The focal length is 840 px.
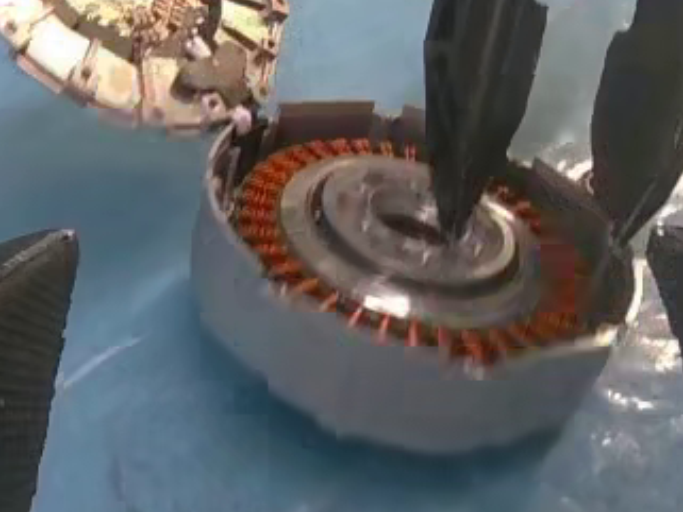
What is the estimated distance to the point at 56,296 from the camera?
0.096 metres

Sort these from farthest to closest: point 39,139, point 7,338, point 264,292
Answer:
point 39,139, point 264,292, point 7,338

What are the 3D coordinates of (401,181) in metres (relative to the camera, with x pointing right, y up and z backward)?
(0.014, 0.017, -0.195)

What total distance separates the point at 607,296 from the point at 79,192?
0.454 ft

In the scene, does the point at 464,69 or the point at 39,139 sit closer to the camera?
the point at 464,69

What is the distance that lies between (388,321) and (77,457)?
0.236ft

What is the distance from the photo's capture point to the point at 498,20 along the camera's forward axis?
16.0 centimetres

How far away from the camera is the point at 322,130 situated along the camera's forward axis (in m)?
0.206

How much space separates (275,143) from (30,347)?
12.2 cm

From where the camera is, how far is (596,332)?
6.83 inches

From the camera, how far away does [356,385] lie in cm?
16.2

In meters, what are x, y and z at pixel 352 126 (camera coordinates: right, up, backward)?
(0.003, 0.032, -0.208)

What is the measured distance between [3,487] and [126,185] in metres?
0.159

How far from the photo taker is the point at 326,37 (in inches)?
11.55

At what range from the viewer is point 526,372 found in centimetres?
16.4

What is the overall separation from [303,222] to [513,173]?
0.196 feet

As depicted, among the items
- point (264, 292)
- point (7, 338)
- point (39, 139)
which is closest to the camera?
point (7, 338)

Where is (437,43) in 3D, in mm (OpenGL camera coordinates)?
(20, 44, -173)

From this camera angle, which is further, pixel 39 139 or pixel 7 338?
pixel 39 139

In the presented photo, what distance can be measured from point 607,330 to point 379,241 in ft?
0.161

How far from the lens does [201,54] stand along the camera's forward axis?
20.1 centimetres

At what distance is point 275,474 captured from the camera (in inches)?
7.02
